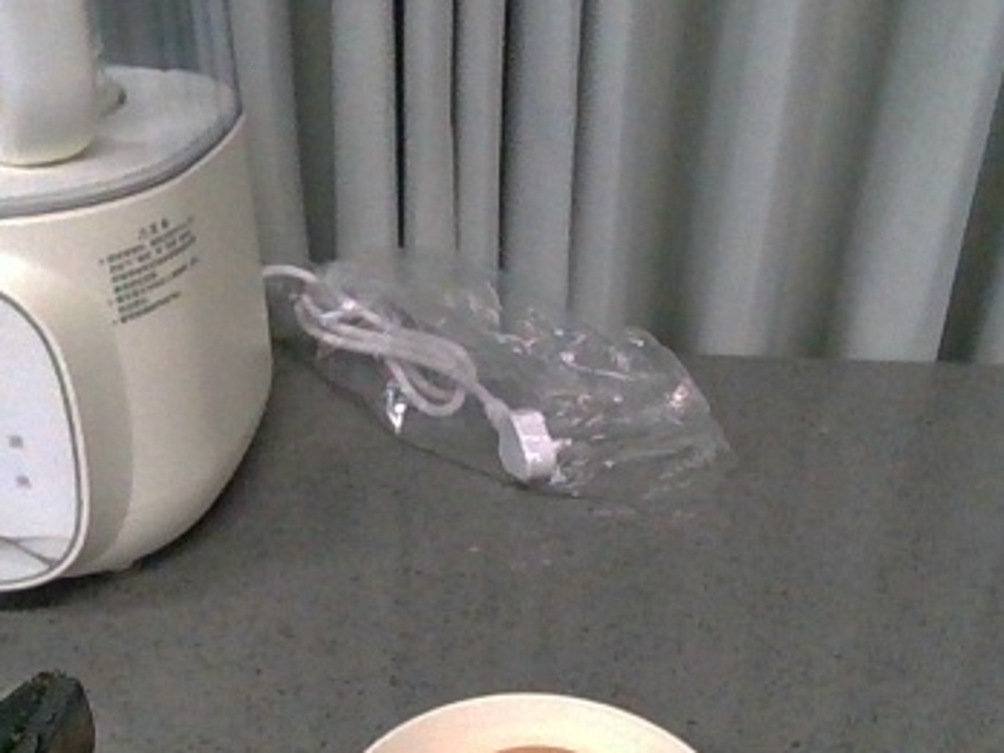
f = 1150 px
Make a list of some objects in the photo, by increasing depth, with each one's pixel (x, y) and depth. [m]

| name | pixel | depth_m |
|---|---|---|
| clear plastic bag | [460, 362] | 0.594 |
| white power cord | [434, 373] | 0.599 |

